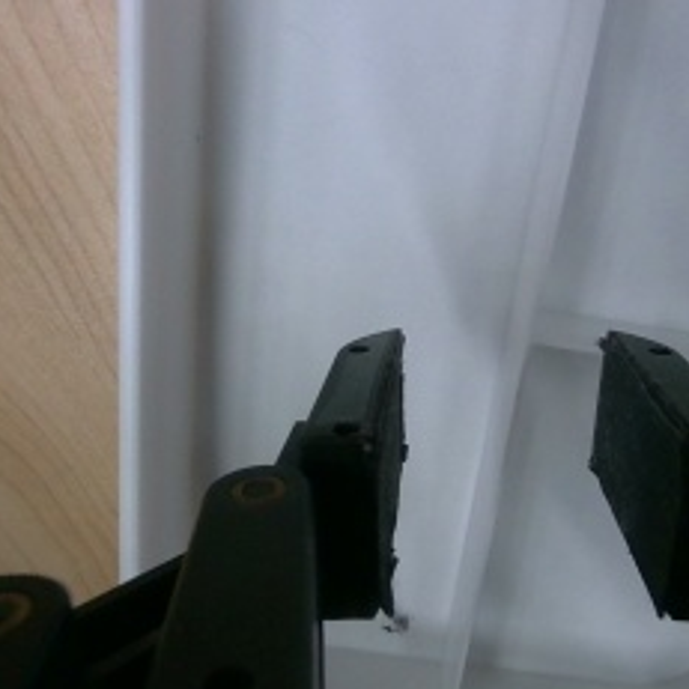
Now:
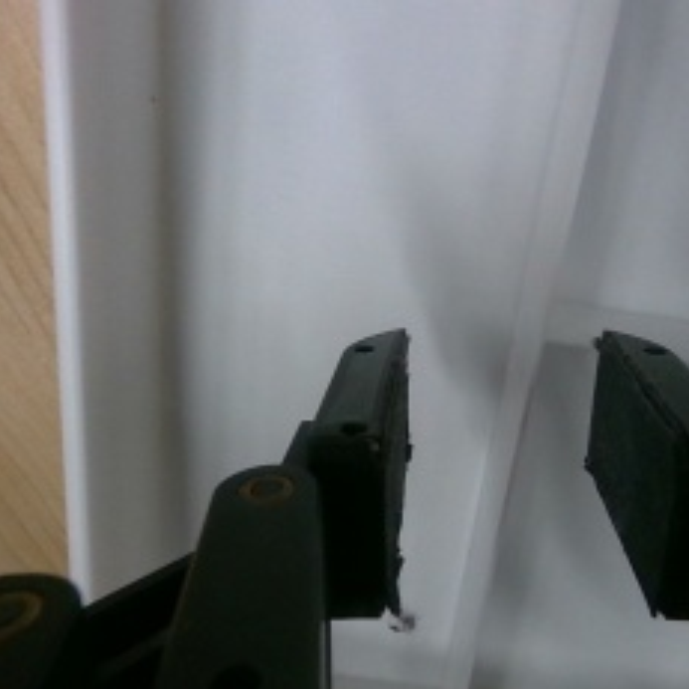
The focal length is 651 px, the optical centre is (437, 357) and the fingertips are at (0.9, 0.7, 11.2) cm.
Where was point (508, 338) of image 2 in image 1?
[502, 340]
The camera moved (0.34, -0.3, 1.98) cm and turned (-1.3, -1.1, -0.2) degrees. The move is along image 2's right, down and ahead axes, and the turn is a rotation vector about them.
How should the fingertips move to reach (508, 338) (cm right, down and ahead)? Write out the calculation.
Match in image 1: (502, 340)
Lens distortion: small, but the point shifts too little to triangulate reliably
Estimated depth ≈ 13.5 cm
Right of the camera = (x − centre x) × depth / focal length = (508 − 437) × 13.5 / 651 = 1.5 cm
Down from the camera = (y − centre y) × depth / focal length = (338 − 357) × 13.5 / 651 = -0.4 cm
From the fingertips = (right, down, depth) − fingertips = (1.5, -0.4, 13.5) − (0.9, 0.7, 11.2) = (0.6, -1.1, 2.3) cm
Between the fingers? no
